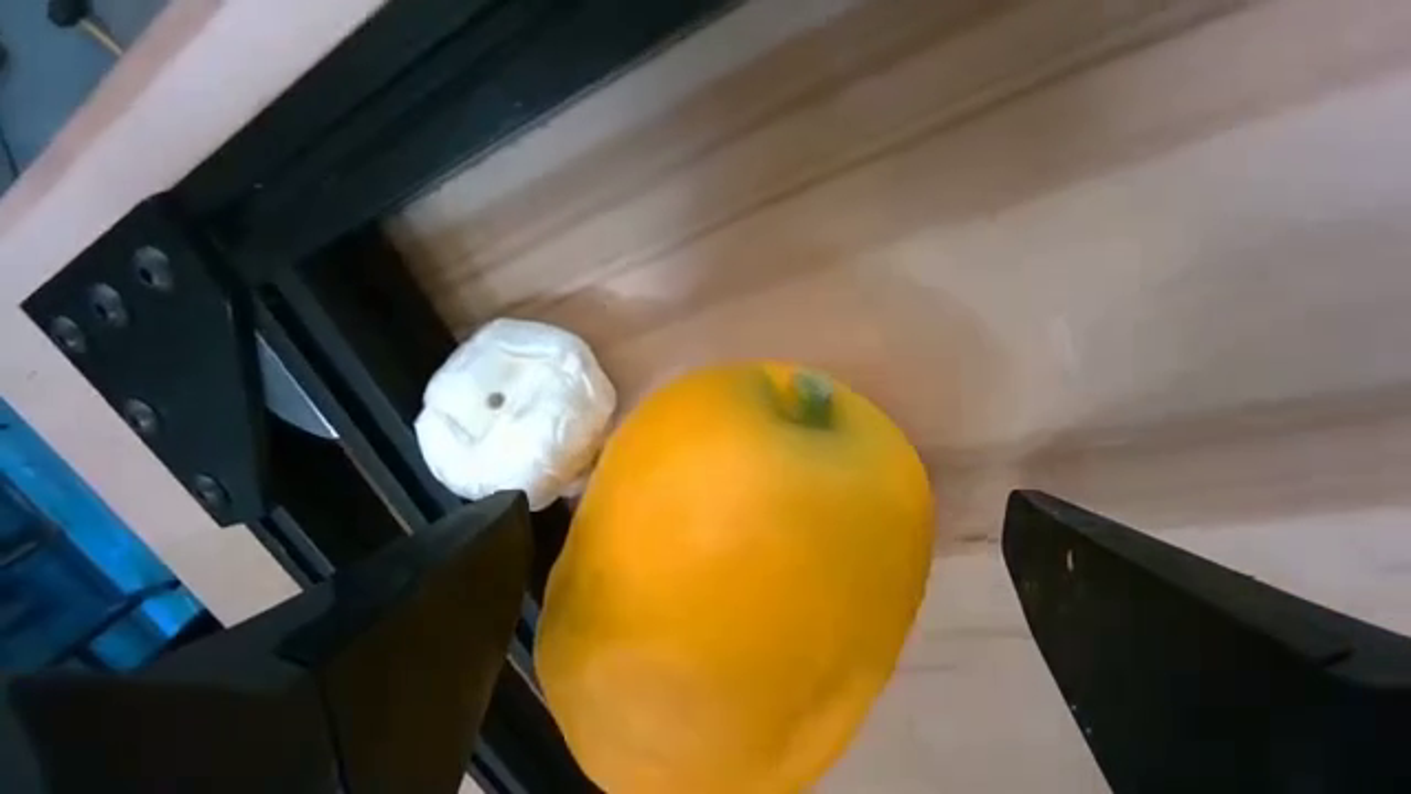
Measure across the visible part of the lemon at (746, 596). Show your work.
Actual size ≈ 4.8 cm
Edges: (572, 524), (898, 659)
Apparent size = √((898 - 572)² + (659 - 524)²) = 353 px
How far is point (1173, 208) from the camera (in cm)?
8.2
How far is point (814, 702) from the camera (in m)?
0.089
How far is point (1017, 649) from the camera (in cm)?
12.7
